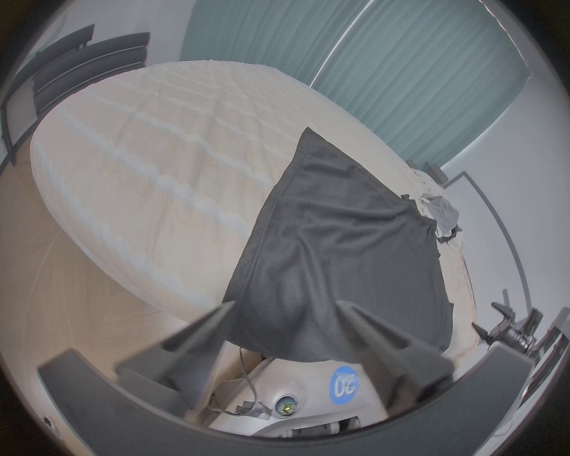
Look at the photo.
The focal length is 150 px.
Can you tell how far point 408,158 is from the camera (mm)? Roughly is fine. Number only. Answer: 1380
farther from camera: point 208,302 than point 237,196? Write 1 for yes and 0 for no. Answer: 0
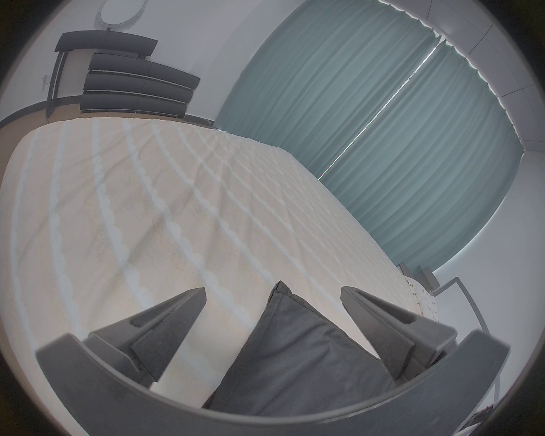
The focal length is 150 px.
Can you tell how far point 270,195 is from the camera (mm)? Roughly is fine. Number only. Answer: 425
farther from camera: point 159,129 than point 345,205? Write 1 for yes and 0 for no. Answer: 0
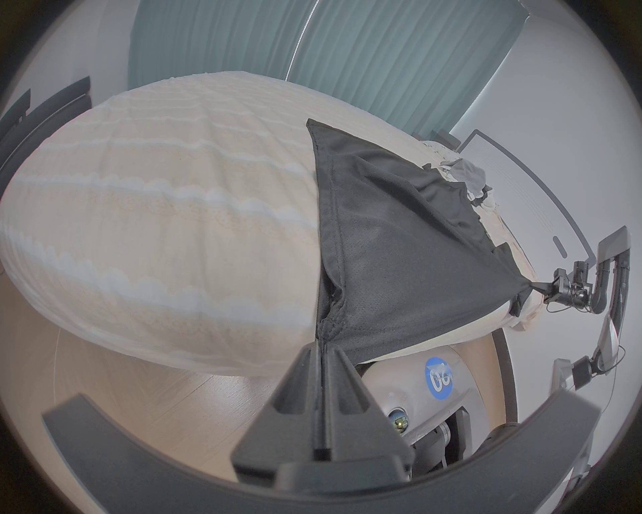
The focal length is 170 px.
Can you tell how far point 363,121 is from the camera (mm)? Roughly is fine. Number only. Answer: 585
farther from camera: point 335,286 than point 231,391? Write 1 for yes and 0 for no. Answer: 0
